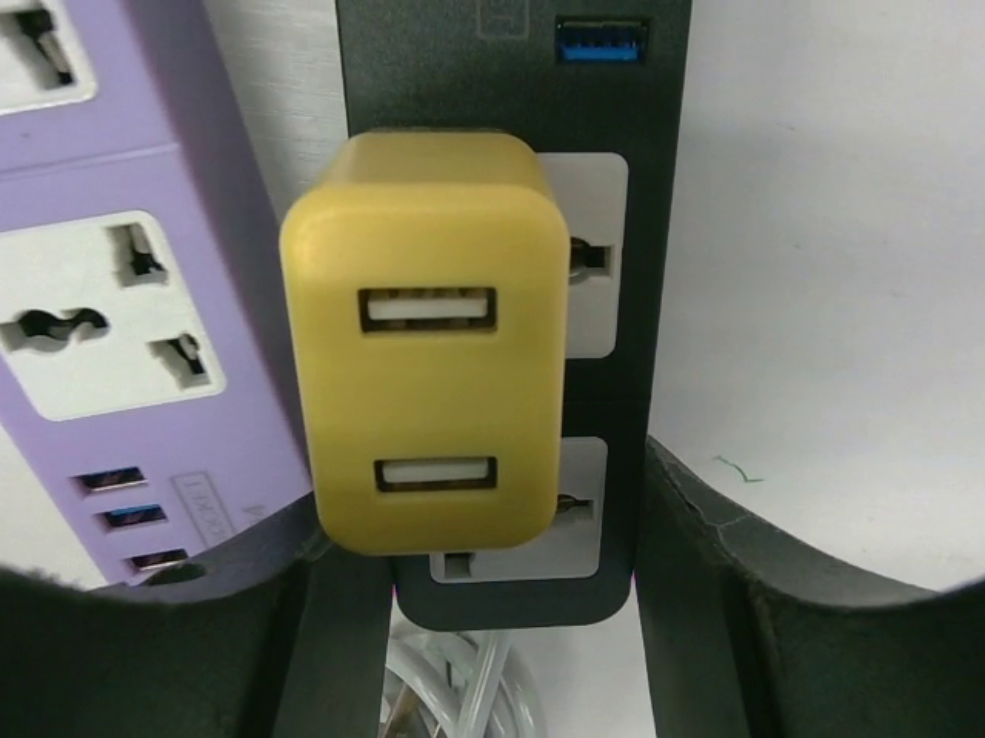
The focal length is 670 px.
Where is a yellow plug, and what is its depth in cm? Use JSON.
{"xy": [424, 234], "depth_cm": 7.1}
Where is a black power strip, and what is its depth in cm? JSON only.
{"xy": [560, 73], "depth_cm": 9.2}
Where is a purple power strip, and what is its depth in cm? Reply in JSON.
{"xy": [139, 149], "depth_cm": 9.6}
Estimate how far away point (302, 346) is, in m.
0.07
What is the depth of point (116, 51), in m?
0.09
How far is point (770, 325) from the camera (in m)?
0.16
